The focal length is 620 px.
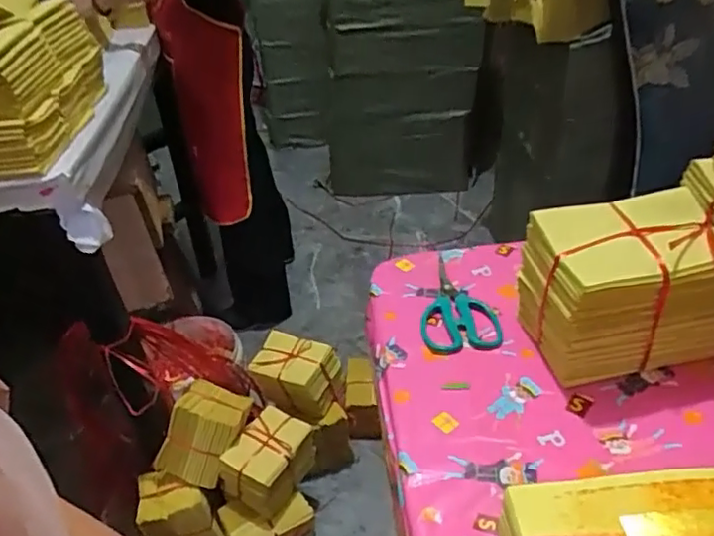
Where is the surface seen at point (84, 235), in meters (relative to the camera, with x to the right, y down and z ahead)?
(-0.418, -0.049, 0.938)

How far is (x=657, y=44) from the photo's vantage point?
1136mm

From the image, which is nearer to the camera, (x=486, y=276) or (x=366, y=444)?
(x=486, y=276)

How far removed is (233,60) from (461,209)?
0.97 m

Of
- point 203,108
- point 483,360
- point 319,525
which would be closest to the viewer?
point 483,360

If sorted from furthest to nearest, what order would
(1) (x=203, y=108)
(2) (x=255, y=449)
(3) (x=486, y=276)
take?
1. (1) (x=203, y=108)
2. (2) (x=255, y=449)
3. (3) (x=486, y=276)

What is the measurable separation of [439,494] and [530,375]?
0.530ft

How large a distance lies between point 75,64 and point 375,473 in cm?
103.6

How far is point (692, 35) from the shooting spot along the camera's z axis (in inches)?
42.90

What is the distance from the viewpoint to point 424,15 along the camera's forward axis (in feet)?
5.97

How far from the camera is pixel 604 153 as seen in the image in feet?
4.94

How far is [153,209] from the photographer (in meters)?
1.44

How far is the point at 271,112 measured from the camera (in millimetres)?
2709

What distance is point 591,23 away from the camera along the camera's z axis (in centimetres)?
117.0

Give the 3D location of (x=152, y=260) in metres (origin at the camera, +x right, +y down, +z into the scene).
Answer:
(-0.450, -0.016, 1.347)

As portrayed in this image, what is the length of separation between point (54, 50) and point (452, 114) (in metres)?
1.37

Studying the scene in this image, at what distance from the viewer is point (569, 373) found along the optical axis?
1.899 feet

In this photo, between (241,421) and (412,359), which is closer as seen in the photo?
(412,359)

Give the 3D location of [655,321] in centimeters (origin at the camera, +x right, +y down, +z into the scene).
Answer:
(26.4, 4.7, 55.3)

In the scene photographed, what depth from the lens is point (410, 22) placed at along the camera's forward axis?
1863mm

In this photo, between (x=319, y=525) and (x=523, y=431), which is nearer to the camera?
(x=523, y=431)

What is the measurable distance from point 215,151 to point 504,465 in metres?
1.37

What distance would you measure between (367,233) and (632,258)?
166.9cm
